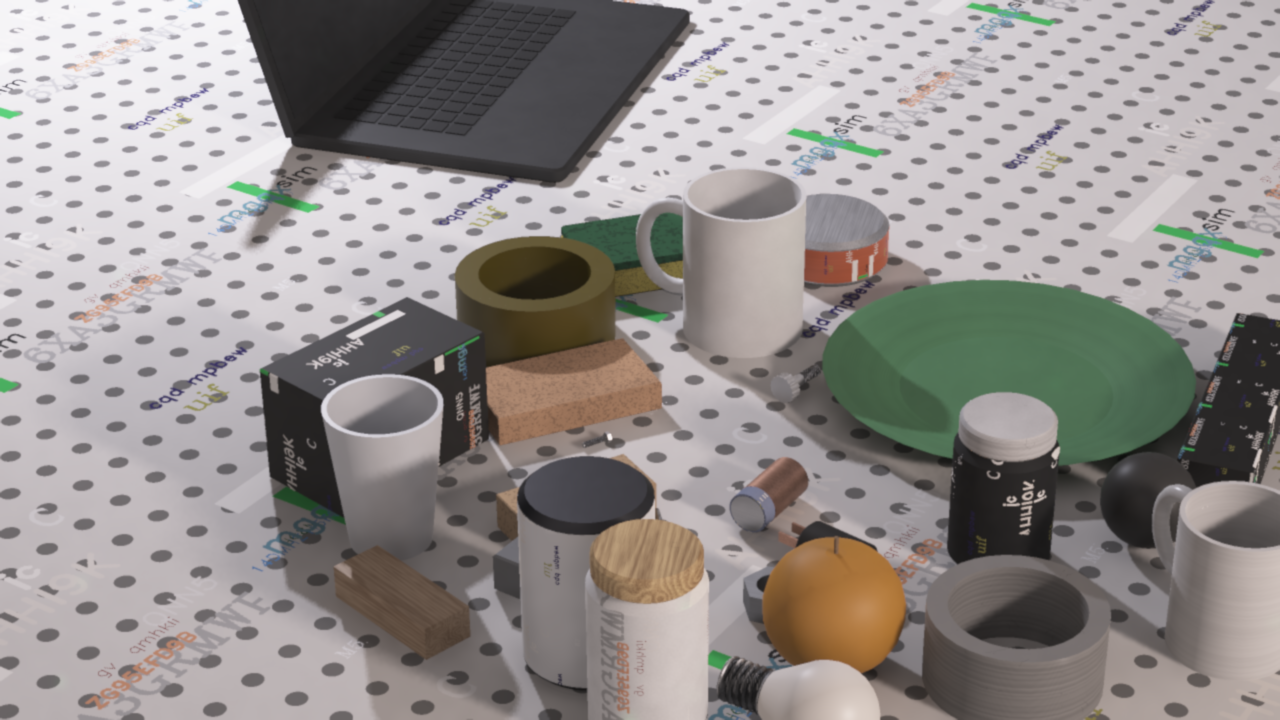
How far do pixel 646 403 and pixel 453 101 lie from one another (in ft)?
1.596

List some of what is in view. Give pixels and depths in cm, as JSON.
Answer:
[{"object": "bolt", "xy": [791, 383], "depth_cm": 164.0}, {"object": "plate", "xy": [1011, 347], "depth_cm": 170.3}]

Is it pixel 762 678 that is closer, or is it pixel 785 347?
pixel 762 678

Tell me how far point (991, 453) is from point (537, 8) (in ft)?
2.941

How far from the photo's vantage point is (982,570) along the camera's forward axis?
1.402 meters

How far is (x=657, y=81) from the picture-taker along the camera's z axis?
209.7 centimetres

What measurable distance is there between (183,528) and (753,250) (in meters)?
0.411

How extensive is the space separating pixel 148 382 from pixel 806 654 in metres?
0.539

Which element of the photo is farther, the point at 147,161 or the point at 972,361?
the point at 147,161

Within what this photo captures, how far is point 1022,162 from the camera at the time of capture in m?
1.959

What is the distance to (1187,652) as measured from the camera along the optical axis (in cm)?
139.9

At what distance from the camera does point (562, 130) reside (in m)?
1.987

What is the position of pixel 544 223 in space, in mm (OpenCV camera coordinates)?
(-70, -101, 1875)

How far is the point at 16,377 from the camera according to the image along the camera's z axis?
1.686 meters

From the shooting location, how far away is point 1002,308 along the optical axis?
1.733m

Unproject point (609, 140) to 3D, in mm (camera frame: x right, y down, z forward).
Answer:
(-24, -173, 1999)

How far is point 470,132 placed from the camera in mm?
1985

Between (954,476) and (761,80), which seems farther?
(761,80)
